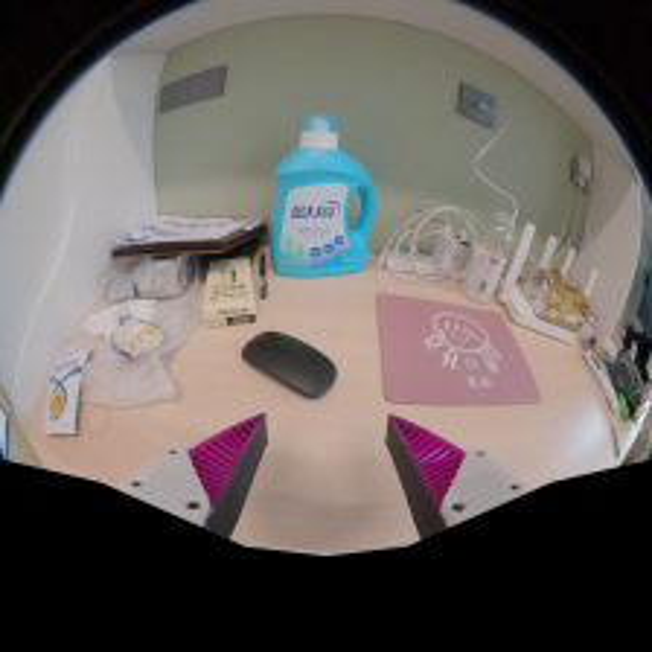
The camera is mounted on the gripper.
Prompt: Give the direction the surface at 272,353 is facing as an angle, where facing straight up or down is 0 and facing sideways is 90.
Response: About 6 deg.

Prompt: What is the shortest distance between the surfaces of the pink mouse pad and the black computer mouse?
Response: About 56 millimetres.

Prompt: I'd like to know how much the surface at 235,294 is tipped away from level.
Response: About 2 deg.

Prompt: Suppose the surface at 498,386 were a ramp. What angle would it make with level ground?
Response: About 0 deg.

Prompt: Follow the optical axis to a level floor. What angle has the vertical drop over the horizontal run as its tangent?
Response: About 41 deg.

